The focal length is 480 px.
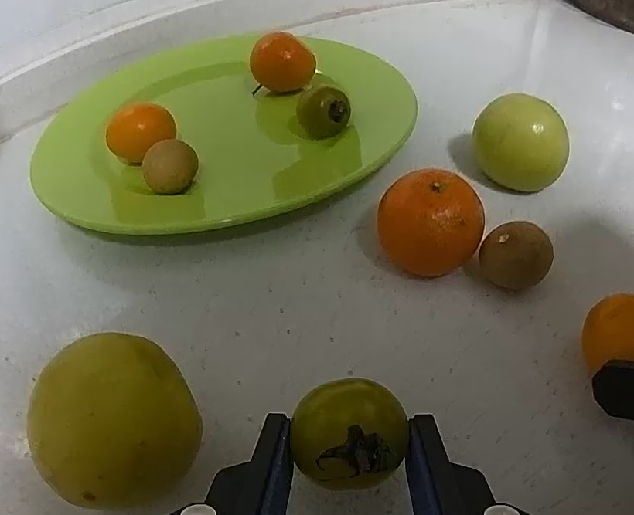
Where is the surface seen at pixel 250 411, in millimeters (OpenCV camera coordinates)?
(-22, 49, 145)

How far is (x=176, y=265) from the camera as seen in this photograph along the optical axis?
7.61 inches

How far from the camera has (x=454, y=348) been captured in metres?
0.159

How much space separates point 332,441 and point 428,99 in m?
0.249

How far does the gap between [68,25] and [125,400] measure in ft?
1.063

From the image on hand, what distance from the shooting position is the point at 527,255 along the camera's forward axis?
0.534ft

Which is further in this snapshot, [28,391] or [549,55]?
[549,55]

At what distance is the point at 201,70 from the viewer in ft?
1.027

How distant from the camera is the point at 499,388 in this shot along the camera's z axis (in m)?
0.146

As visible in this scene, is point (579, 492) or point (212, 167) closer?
point (579, 492)

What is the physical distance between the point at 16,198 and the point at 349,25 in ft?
1.049

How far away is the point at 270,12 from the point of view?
0.384 metres

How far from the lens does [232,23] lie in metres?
0.370

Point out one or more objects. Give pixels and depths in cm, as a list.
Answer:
- small green fruit (349, 432): 10.1 cm
- yellow-green fruit (113, 421): 10.0 cm
- green plate (370, 147): 22.0 cm
- brown fruit (171, 166): 20.5 cm
- pale green apple (519, 140): 19.9 cm

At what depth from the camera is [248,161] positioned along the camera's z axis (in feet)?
0.772

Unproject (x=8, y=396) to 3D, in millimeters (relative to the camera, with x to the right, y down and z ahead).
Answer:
(-121, 50, 150)

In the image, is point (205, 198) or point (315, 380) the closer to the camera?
point (315, 380)

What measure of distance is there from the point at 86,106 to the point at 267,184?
0.514ft
